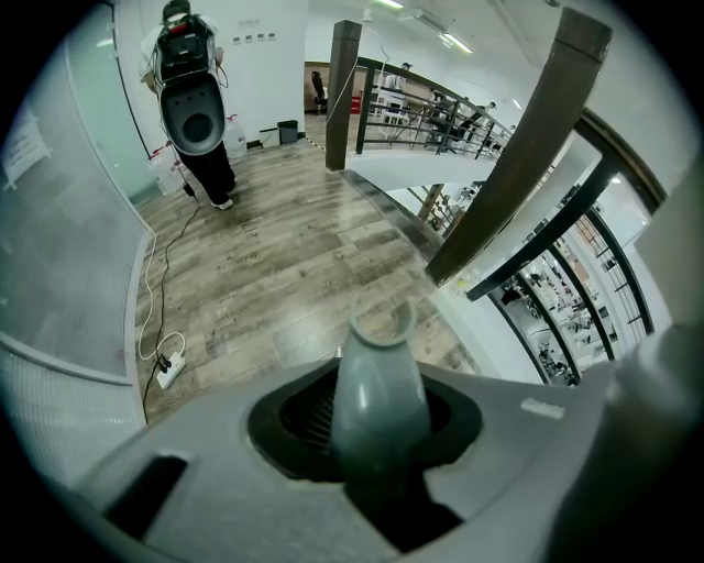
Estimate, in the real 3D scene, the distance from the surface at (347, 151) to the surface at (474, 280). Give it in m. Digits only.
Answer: 1.767
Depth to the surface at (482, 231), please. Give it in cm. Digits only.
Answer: 55.8
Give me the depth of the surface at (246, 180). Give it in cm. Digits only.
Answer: 129.0
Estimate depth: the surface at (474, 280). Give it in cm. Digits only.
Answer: 68.5
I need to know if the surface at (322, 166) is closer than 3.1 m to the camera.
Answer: Yes
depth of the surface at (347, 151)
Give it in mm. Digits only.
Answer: 1534
